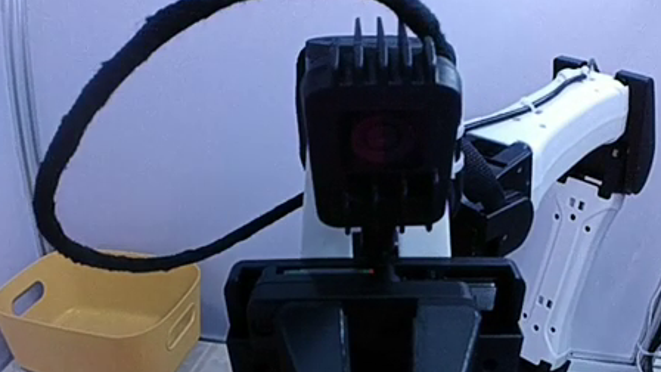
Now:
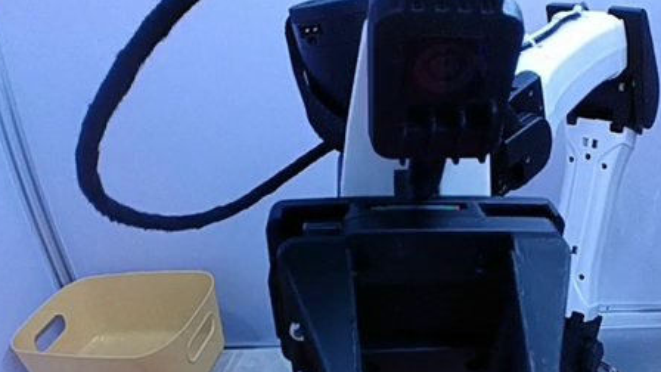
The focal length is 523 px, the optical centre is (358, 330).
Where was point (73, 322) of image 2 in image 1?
[51, 290]
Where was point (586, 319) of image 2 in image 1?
[553, 368]
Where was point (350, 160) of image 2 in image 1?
moved
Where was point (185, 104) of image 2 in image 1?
[201, 95]
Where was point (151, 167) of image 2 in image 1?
[155, 151]
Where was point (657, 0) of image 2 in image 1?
out of view
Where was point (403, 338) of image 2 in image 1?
moved
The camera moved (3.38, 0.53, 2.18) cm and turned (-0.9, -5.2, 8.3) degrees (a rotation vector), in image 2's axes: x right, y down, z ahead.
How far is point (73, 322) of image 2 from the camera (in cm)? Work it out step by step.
In image 1: (51, 290)
Lens distortion: too large to triangulate
Depth ≈ 79.5 cm
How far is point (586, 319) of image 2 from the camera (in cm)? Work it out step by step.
In image 1: (553, 368)
Lens distortion: too large to triangulate
Depth ≈ 48.4 cm
